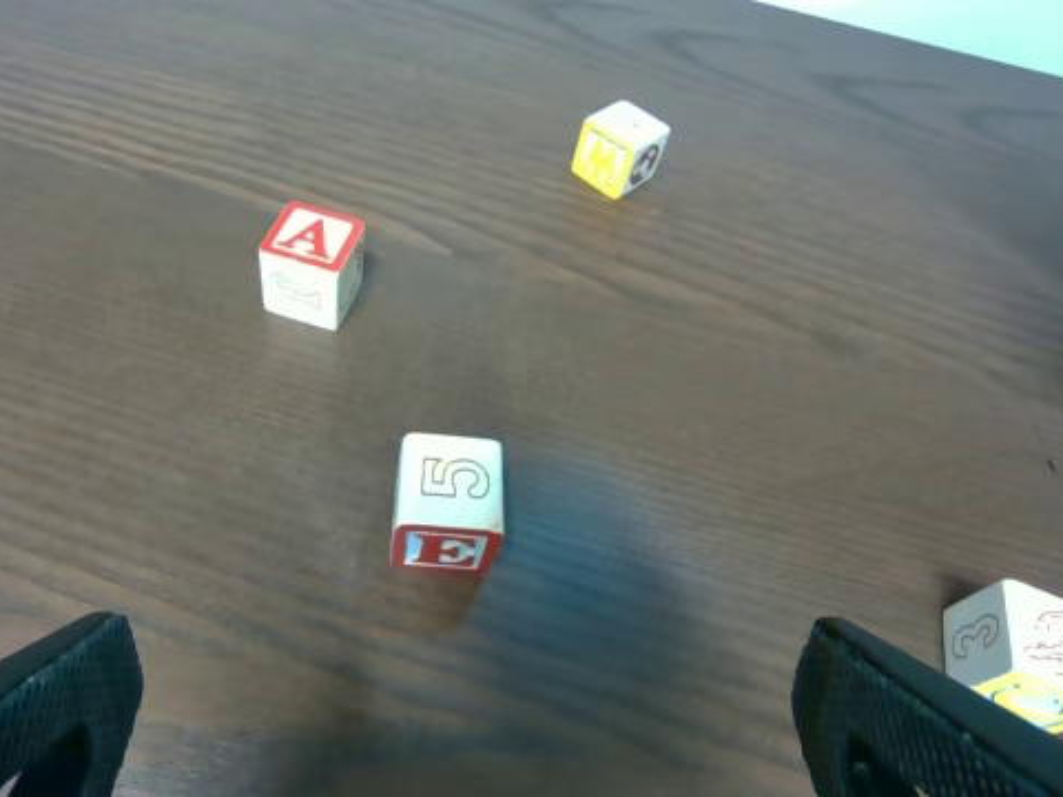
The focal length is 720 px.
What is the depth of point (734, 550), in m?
0.24
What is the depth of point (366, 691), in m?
0.20
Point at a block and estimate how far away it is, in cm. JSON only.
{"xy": [1024, 640], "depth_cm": 20.4}
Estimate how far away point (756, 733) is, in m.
0.21
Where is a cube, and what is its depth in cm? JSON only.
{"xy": [448, 512], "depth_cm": 19.8}
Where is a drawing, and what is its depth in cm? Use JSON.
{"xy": [979, 629], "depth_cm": 21.7}
